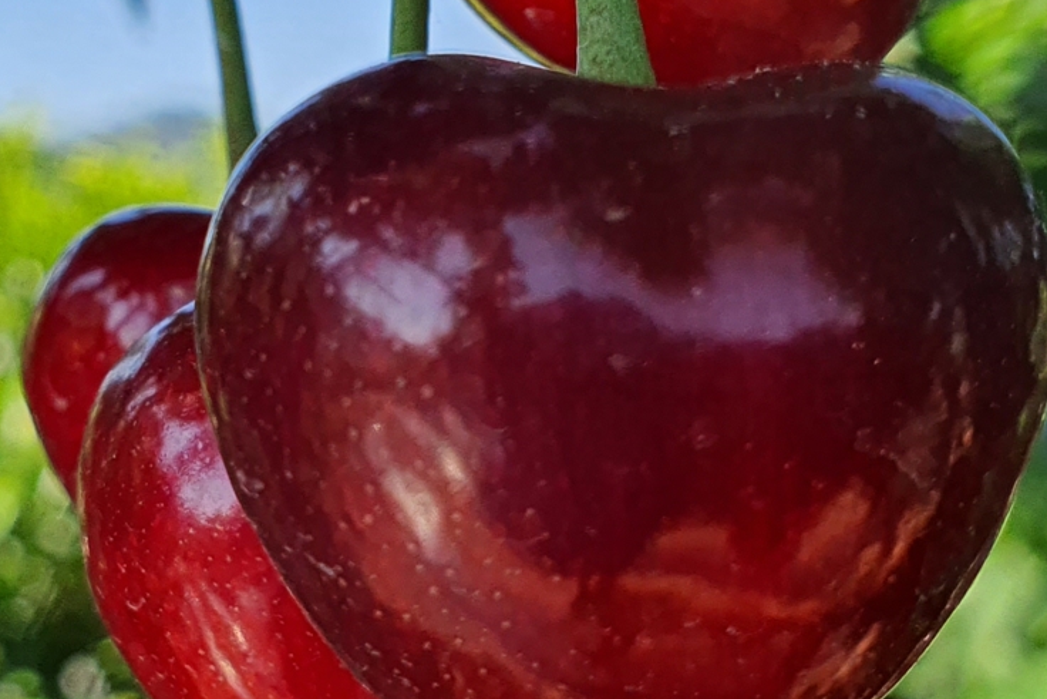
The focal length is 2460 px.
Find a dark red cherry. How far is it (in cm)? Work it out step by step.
Position in the image: (629, 390)
Endpoints: (212, 397), (1044, 390)
Size in the image = sqrt((1044 - 212)^2 + (397 - 390)^2) = 832 px
Actual size: about 2.7 cm
Depth = focal length * actual size / size in the image = 2460 * 2.7 / 832 = 8.0 cm
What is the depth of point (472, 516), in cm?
7.9
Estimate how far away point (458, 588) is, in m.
0.08
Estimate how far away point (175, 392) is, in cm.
9.7
